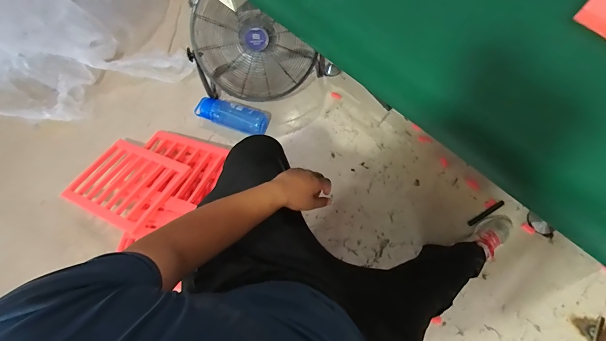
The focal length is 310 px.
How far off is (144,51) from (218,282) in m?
1.347

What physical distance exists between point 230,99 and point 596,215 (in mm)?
1257

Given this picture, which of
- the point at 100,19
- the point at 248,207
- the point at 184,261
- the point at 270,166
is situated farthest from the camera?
the point at 100,19

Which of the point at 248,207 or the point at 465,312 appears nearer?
the point at 248,207

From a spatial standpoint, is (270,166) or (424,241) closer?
(270,166)

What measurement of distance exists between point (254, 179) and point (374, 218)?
72.6 cm

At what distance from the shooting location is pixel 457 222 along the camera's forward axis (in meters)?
1.207

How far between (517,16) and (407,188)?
3.016 feet

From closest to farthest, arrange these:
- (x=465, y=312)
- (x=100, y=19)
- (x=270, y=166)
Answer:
(x=270, y=166), (x=465, y=312), (x=100, y=19)

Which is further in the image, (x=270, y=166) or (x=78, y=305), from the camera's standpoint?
(x=270, y=166)

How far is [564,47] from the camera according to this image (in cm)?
37.9

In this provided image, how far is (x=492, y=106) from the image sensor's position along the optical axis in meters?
0.383

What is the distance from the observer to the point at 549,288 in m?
1.171

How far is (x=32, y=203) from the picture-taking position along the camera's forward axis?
1224mm

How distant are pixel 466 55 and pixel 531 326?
1218mm

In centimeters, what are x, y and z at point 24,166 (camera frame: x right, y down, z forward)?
(-111.4, -1.6, 125.0)

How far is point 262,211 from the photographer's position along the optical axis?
0.580 metres

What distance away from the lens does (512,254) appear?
1.165 m

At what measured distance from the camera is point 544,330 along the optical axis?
3.721ft

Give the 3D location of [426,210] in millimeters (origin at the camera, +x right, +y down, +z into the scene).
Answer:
(489, 159, 1237)

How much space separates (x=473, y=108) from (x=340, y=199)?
0.889 m

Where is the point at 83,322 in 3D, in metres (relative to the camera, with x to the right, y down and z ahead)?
(-0.167, 0.116, 0.238)

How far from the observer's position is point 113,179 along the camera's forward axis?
45.80 inches
